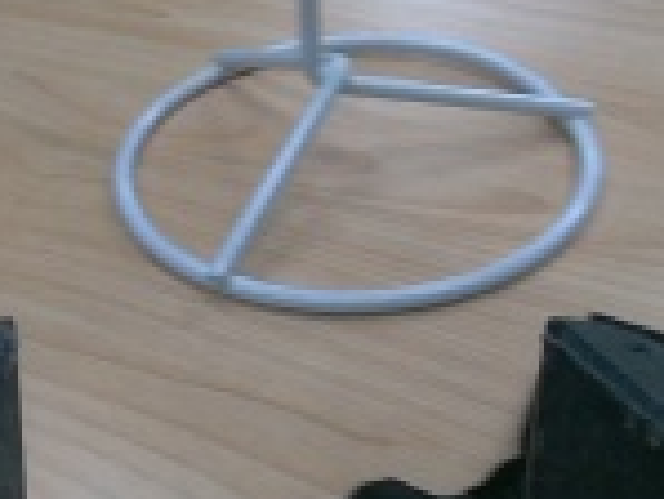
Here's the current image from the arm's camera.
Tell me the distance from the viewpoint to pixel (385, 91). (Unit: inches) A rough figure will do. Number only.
11
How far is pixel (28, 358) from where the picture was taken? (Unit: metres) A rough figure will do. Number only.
0.23
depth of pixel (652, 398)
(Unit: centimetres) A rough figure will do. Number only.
8
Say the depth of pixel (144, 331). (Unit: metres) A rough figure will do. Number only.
0.23
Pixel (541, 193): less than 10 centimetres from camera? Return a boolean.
False
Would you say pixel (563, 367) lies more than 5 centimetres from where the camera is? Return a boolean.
True
